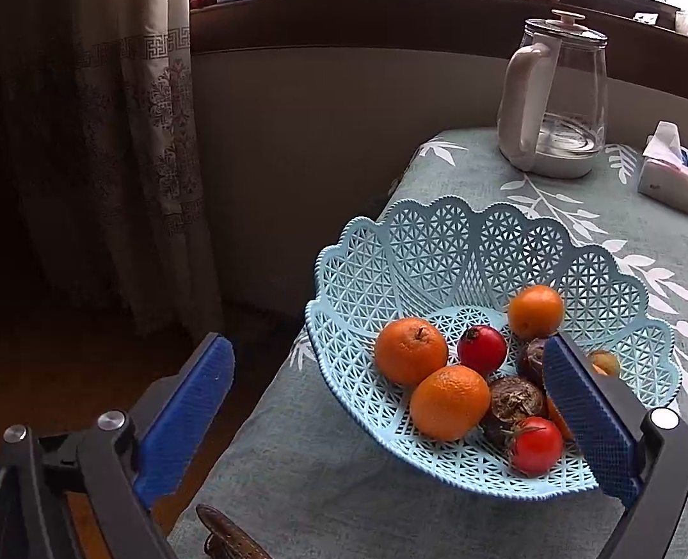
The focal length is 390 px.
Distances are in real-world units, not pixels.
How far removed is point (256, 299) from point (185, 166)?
46.7 cm

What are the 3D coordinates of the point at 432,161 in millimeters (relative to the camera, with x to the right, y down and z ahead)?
(107, -143, 455)

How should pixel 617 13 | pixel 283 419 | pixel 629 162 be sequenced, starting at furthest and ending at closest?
pixel 617 13 > pixel 629 162 > pixel 283 419

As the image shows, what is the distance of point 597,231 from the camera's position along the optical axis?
33.4cm

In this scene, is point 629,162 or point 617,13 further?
point 617,13

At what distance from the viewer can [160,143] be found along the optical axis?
2.500ft

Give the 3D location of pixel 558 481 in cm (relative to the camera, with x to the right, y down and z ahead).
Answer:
(9.0, 9.3, 13.8)

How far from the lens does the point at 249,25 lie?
2.260ft

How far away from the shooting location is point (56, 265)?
1196mm

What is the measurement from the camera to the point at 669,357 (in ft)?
0.553

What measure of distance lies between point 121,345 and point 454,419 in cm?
130.5

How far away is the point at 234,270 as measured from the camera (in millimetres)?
1127

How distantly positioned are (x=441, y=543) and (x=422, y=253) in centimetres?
19.2

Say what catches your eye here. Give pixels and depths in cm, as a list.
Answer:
- light blue lattice basket (452, 244): 28.2 cm

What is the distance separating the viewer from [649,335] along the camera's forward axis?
0.191 m

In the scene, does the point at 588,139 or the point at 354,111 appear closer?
the point at 588,139

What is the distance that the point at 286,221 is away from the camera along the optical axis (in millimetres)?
944

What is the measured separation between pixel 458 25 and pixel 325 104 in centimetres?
30.8
